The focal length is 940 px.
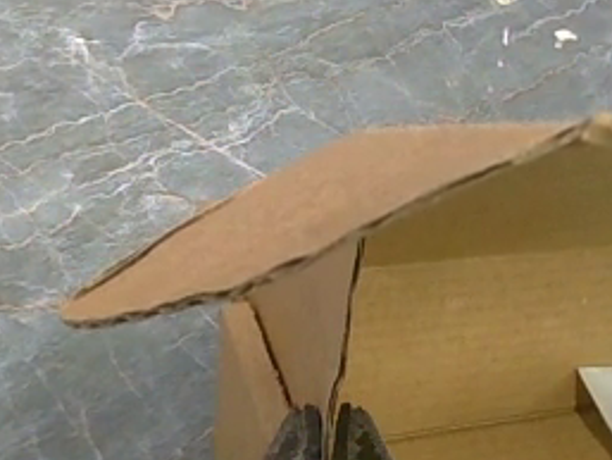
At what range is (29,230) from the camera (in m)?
0.234

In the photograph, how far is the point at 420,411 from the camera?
0.219 metres

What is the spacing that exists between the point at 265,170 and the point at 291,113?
0.023 m

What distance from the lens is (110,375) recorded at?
21.9 centimetres

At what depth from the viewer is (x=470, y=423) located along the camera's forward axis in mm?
226

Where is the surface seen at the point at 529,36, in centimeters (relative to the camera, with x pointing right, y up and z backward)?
(7.5, 6.4, -31.7)

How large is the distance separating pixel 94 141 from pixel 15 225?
0.108ft

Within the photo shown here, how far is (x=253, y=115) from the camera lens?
0.270 metres

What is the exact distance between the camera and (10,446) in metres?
0.205

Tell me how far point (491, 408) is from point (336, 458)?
108 millimetres

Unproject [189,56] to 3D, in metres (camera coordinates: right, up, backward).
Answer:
(-0.033, 0.050, -0.277)

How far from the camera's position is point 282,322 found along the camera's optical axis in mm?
174

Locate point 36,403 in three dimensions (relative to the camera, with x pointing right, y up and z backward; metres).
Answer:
(-0.061, -0.040, -0.211)

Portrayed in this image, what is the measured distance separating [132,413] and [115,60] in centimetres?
10.5

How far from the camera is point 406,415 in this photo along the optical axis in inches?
8.60

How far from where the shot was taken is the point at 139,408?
216 millimetres
